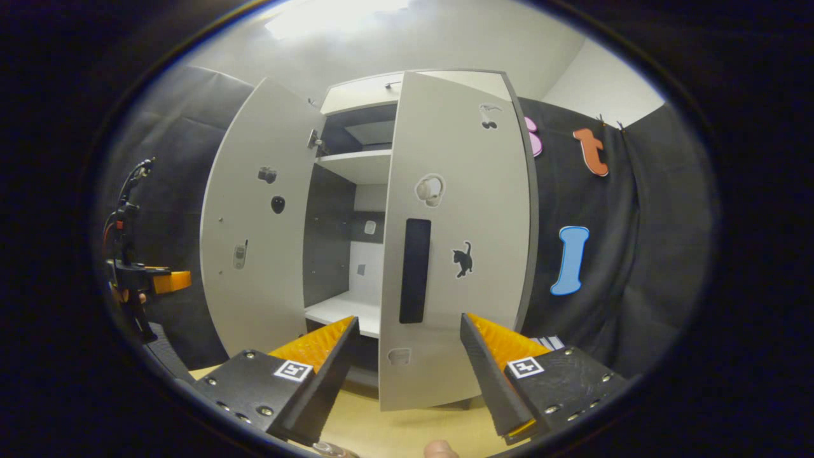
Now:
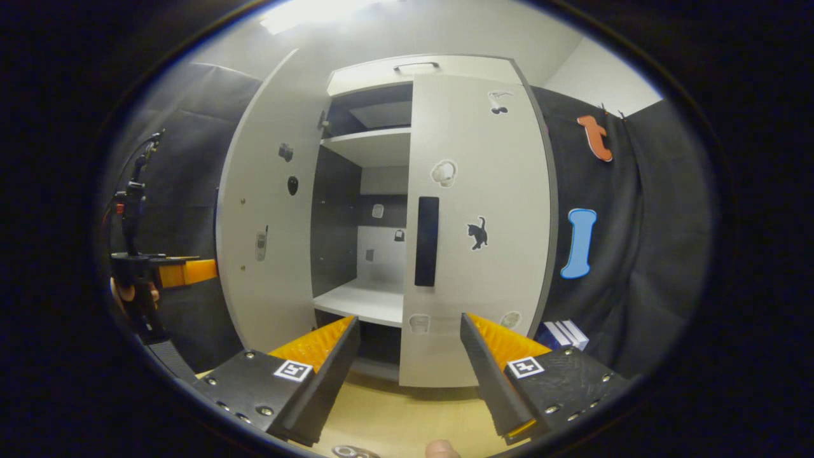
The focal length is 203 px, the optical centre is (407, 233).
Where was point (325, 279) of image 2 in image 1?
[317, 291]
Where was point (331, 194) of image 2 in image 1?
[323, 211]
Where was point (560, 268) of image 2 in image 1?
[549, 285]
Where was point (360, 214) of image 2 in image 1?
[353, 229]
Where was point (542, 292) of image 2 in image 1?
[520, 313]
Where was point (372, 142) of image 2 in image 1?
[363, 161]
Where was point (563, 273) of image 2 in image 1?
[553, 290]
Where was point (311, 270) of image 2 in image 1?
[303, 282]
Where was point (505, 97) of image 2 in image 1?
[495, 111]
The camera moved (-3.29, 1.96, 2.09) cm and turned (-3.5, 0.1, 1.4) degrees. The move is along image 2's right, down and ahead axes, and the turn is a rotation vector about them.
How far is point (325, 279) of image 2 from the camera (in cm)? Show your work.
Same point in image 1: (317, 291)
Lens distortion: too large to triangulate
Estimated depth ≈ 49.4 cm
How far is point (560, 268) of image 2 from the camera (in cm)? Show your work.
Same point in image 1: (549, 285)
Lens distortion: too large to triangulate
Estimated depth ≈ 63.0 cm
